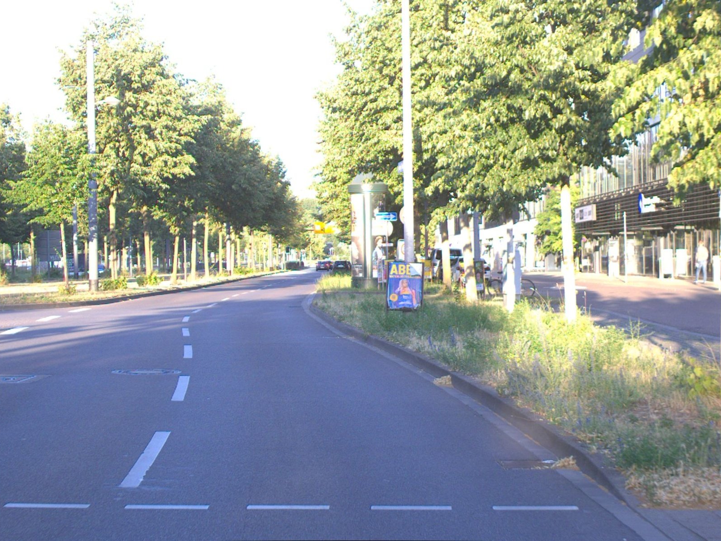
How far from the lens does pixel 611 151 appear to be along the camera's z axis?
20.7 metres

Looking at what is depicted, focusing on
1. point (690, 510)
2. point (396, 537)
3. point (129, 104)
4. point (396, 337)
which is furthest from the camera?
point (129, 104)

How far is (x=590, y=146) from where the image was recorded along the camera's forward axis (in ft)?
69.1

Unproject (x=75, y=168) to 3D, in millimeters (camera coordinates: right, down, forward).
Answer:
(-8994, -3186, 48609)

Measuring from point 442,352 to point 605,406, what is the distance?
7543 millimetres

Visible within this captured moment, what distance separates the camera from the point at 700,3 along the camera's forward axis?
1203 centimetres

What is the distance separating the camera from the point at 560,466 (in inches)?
432

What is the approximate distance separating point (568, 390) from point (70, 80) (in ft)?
152

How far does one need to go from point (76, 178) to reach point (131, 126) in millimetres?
8762

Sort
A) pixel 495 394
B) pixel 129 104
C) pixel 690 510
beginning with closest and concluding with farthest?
pixel 690 510 → pixel 495 394 → pixel 129 104

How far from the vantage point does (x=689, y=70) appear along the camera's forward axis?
12115 millimetres

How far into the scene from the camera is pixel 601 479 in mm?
10143

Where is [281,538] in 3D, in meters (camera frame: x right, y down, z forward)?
(-0.41, 1.41, 8.16)

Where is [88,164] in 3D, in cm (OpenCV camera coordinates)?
(-877, -339, 4957)

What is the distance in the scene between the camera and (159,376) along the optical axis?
18.7 meters

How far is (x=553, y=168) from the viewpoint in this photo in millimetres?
21618

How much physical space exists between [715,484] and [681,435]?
2.08 m

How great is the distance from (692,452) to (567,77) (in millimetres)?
10608

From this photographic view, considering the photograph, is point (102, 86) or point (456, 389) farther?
point (102, 86)

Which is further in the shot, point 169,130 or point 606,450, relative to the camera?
point 169,130

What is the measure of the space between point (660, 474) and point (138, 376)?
10.00 metres

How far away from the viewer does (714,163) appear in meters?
11.5

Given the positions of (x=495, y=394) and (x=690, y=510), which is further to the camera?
(x=495, y=394)
